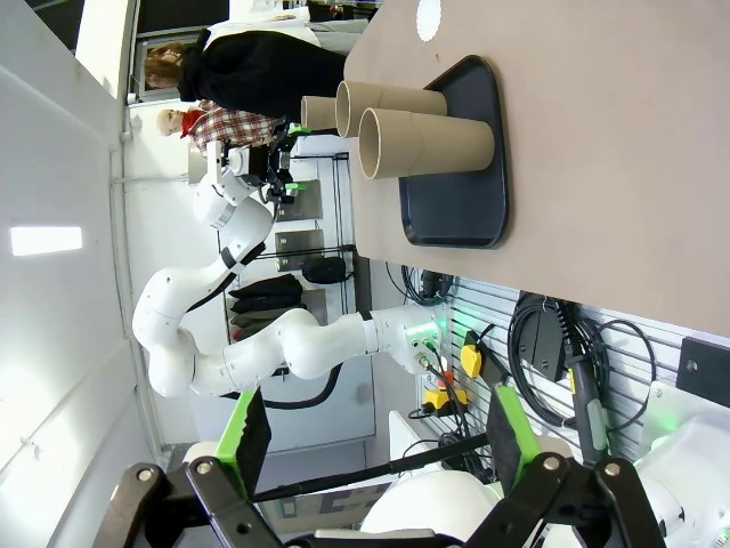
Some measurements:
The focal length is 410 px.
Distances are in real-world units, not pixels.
line length the spot at column 678, row 183 to the spot at column 592, row 196: 3.9 inches
line length the spot at column 580, row 234 to the spot at column 71, row 376: 125.8 inches
line length the spot at column 307, row 444 to the spot at column 597, row 204: 171.7 inches
depth of the spot at column 678, row 183: 9.9 inches
the spot at column 71, row 376 camera depth: 95.0 inches
the spot at column 592, row 196 vs the spot at column 79, row 284 farther: The spot at column 79, row 284
camera-to-spot at column 597, row 204 distance: 13.5 inches
estimated depth of the spot at column 307, row 444: 166.2 inches
